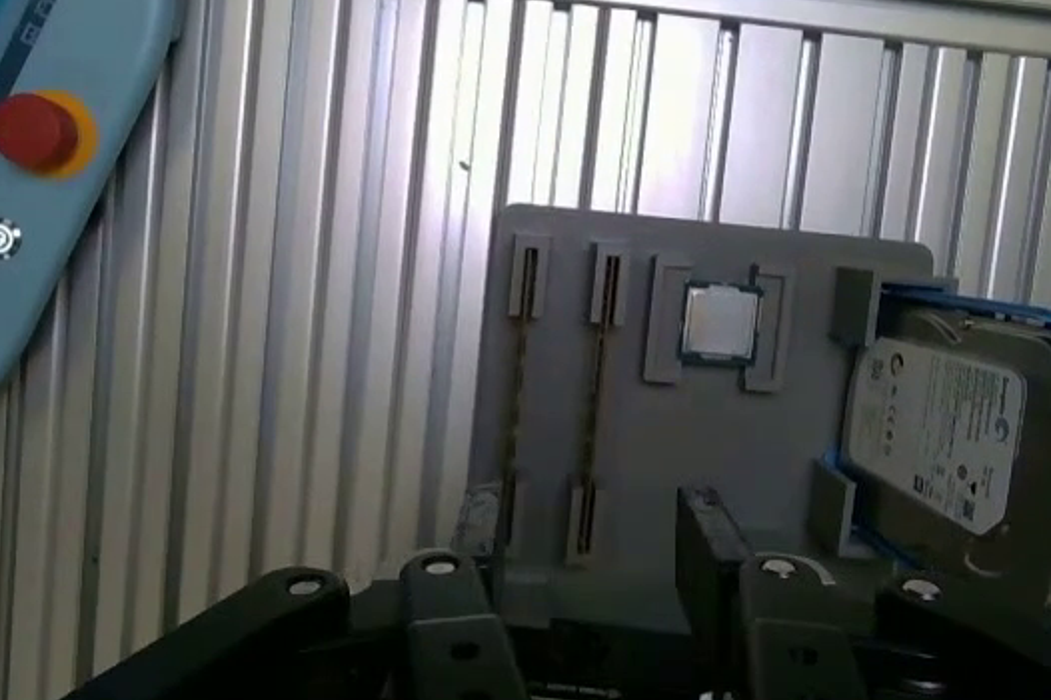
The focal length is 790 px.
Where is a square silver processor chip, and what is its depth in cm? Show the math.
Location: (720, 313)
Endpoints: (716, 362), (723, 284)
Size in pixels = sqrt((723 - 716)^2 + (362 - 284)^2) = 78 px
Physical size: about 3.6 cm
Distance = focal length * physical size / size in pixels = 790 * 3.6 / 78 = 36.5 cm
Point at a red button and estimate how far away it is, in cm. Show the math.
Location: (32, 131)
Endpoints: (13, 163), (53, 103)
Size in pixels = sqrt((53 - 13)^2 + (163 - 103)^2) = 72 px
Physical size: about 2.9 cm
Distance = focal length * physical size / size in pixels = 790 * 2.9 / 72 = 31.8 cm
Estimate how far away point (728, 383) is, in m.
0.372
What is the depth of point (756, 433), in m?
0.374
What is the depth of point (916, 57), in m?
0.371
